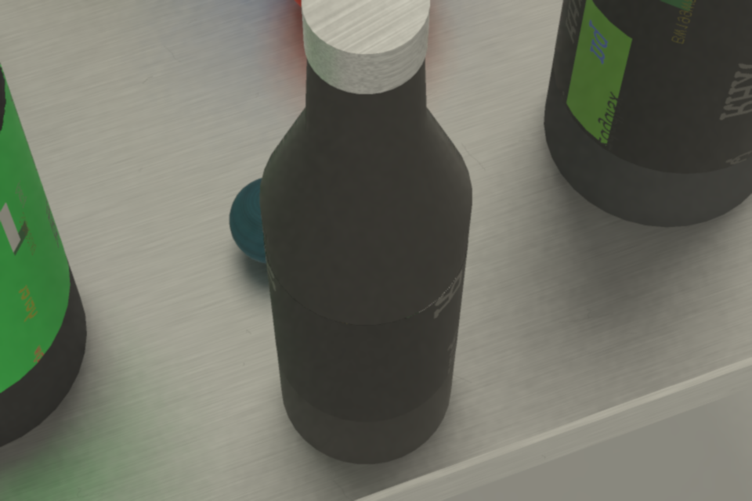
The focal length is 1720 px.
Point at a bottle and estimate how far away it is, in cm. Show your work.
Location: (366, 237)
Opposite edges: (263, 232), (468, 232)
Size in the image = 468 - 263 = 205 px
Physical size ≈ 5.7 cm
Depth = focal length · physical size / size in the image = 1720 · 5.7 / 205 = 47.8 cm
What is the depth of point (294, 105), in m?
0.66
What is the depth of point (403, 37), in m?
0.40
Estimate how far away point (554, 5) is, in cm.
68.1
